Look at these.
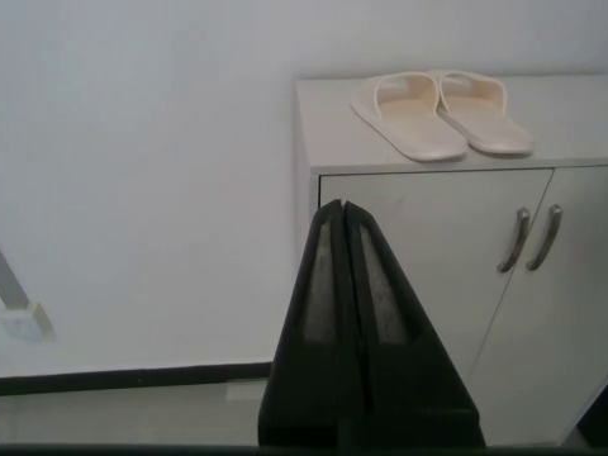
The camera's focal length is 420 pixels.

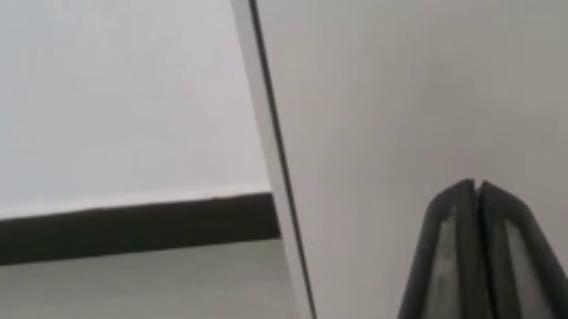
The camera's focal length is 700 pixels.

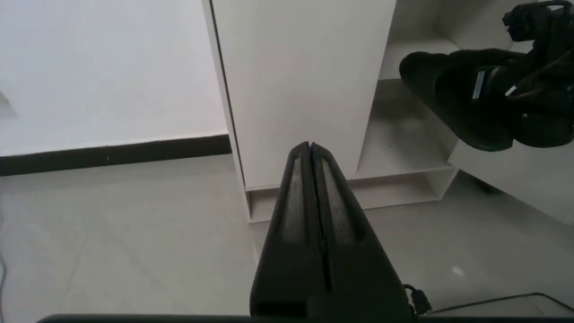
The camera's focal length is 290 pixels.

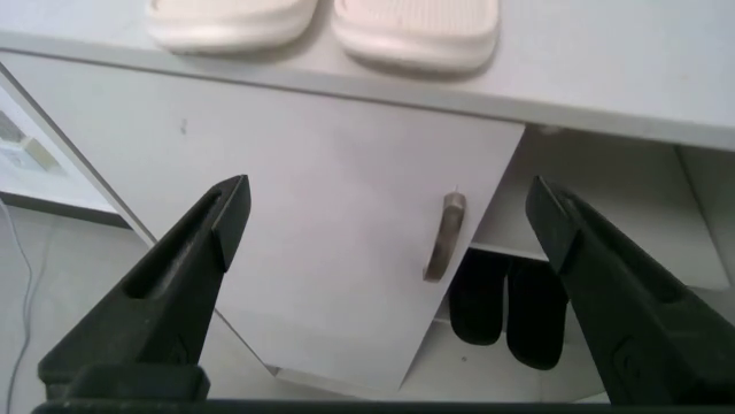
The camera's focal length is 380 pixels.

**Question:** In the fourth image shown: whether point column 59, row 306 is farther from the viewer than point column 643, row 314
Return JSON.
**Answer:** {"value": true}

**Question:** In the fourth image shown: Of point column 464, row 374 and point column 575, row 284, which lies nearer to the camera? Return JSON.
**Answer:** {"value": "point column 575, row 284"}

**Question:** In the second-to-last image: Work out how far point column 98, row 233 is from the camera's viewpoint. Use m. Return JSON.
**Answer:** {"value_m": 0.697}

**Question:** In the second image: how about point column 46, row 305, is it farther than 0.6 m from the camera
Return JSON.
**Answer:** {"value": true}

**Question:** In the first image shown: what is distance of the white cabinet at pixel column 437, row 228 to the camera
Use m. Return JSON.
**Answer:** {"value_m": 0.449}

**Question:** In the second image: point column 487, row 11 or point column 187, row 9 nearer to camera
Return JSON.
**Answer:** {"value": "point column 487, row 11"}

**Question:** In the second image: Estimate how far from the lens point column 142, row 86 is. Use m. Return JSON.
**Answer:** {"value_m": 0.718}

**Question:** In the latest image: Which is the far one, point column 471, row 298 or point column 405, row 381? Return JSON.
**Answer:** {"value": "point column 405, row 381"}

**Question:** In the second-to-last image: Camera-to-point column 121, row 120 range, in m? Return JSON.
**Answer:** {"value_m": 0.736}

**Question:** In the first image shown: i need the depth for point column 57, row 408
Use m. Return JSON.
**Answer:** {"value_m": 0.946}

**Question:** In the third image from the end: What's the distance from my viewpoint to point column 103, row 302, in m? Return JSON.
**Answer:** {"value_m": 0.790}

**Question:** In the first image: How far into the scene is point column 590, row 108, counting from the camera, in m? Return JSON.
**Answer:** {"value_m": 0.540}

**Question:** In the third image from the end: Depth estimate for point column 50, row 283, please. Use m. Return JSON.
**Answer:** {"value_m": 0.820}

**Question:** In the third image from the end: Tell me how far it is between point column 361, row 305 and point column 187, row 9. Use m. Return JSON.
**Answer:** {"value_m": 0.314}

